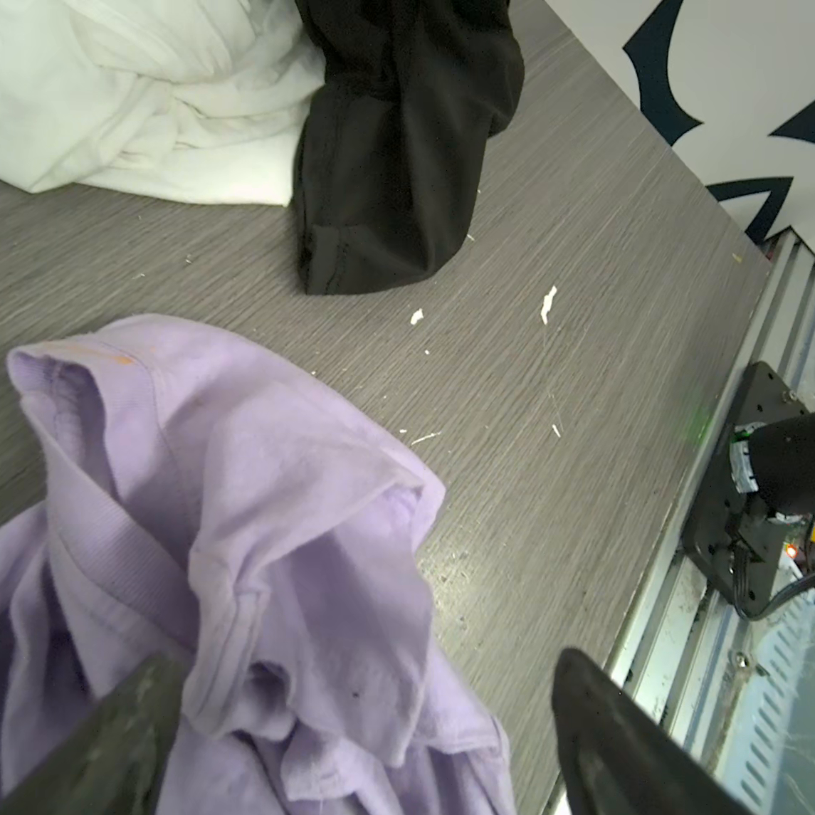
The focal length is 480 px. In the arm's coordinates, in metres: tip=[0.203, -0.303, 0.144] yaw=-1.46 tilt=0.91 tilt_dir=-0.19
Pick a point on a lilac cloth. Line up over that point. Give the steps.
Lilac cloth: at (251, 518)
Where the gripper would land: (248, 649)
Offset right in the image ~ -0.016 m
Offset up in the image ~ 0.035 m
Image right, in the arm's axes = (cos(yaw), sin(yaw)) = (cos(-1.46), sin(-1.46)) = (0.111, -0.994)
Image up, in the arm's axes = (-sin(yaw), cos(yaw)) = (0.994, 0.111)
Move = offset right * image right + offset up * image up = -0.016 * (0.111, -0.994) + 0.035 * (0.994, 0.111) = (0.033, 0.020) m
New position = tip + move = (0.203, -0.303) + (0.033, 0.020) = (0.236, -0.283) m
Distance to move = sqrt(0.033**2 + 0.020**2) = 0.039 m
Lined up already (within 0.02 m)? 0.039 >= 0.02, so no
